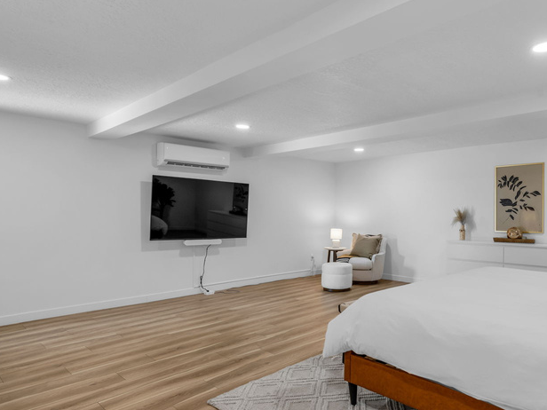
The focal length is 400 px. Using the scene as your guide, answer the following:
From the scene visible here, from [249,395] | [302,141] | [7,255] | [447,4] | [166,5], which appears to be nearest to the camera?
[447,4]

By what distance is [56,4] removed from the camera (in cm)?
236

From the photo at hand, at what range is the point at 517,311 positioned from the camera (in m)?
2.02

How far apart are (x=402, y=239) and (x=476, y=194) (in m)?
1.57

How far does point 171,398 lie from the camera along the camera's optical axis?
9.12 feet

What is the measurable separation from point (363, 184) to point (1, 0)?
20.2 ft

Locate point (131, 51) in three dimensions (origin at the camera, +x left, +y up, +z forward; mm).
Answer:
(922, 1037, 2910)

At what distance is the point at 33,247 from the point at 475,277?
15.7 ft

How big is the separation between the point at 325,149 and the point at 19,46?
388 centimetres

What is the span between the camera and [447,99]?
3.63 meters

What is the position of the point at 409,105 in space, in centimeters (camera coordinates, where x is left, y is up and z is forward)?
(-139, 101, 388)

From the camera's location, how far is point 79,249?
5313 mm

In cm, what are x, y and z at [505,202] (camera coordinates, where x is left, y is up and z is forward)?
(-348, 4, 548)

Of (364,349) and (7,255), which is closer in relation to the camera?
(364,349)

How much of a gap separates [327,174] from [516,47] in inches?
224

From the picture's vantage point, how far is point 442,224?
6.29m

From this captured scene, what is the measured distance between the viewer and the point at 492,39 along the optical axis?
2329 millimetres

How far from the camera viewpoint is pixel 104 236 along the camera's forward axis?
549 cm

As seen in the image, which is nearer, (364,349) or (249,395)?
(364,349)

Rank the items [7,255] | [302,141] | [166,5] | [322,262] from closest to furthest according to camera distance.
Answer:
[166,5] → [7,255] → [302,141] → [322,262]

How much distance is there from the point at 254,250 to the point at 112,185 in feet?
8.06

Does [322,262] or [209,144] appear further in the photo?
[322,262]

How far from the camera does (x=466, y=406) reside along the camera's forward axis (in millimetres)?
1838
